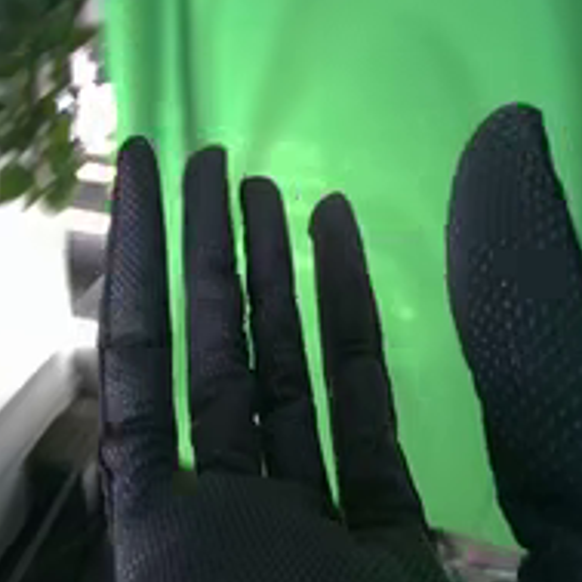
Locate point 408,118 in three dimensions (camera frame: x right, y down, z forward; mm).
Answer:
(371, -309, 1128)

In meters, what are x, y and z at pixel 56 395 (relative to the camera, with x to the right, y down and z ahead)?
(-2.306, 0.580, 3.290)

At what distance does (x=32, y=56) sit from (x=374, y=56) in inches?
95.64

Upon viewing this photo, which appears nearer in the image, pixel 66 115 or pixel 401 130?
pixel 401 130

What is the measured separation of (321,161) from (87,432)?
2.954 m

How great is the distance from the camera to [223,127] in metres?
1.168

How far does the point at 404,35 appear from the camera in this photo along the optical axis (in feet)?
3.541

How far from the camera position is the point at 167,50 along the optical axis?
3.735ft

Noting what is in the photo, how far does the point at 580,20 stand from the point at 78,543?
3.133m

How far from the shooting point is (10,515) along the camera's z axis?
108.91 inches

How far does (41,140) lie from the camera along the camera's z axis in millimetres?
2460

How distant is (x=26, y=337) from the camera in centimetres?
285.5

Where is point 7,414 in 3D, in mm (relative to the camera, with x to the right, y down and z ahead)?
(-2317, 567, 2705)

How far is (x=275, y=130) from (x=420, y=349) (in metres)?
0.684

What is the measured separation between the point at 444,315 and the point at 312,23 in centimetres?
72.5

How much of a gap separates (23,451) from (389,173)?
3311 millimetres

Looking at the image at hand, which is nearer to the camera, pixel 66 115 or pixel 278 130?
pixel 278 130

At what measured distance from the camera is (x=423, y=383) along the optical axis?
132.0 centimetres

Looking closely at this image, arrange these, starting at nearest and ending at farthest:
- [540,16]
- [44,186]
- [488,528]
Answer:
[540,16] < [488,528] < [44,186]

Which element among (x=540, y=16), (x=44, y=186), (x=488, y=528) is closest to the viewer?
(x=540, y=16)

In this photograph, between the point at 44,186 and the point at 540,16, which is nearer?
the point at 540,16

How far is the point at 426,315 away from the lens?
126.2cm

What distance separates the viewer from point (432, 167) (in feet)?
3.786
